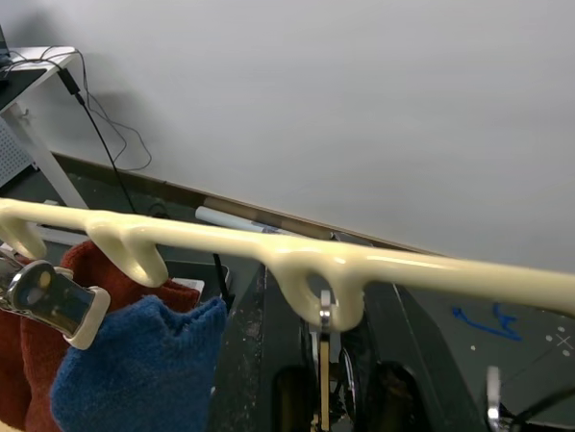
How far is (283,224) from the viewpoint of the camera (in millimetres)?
1190

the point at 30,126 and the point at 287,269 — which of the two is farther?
the point at 30,126

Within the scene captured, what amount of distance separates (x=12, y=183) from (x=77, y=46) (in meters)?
0.840

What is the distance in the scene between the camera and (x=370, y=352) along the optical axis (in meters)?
0.063

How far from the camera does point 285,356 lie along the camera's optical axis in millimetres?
62

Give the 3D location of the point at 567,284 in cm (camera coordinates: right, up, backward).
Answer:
(4.7, -1.1, -6.2)

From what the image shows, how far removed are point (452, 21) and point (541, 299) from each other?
66.8 centimetres

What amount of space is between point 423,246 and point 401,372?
1.005 meters

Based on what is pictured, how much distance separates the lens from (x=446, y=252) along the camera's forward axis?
0.983 m

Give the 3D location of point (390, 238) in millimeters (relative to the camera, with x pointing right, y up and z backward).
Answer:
(283, -62, -1032)

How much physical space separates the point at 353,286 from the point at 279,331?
1.5 centimetres

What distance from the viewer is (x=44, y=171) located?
3.279 ft

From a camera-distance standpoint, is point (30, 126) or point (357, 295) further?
point (30, 126)

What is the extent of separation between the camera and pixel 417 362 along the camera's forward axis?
62 mm

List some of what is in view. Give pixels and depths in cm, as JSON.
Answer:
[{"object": "bare metal clip", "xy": [323, 338], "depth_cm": 7.2}]

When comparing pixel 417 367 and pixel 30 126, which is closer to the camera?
pixel 417 367

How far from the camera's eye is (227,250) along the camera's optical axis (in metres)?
0.069

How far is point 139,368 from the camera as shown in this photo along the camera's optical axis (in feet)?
0.353
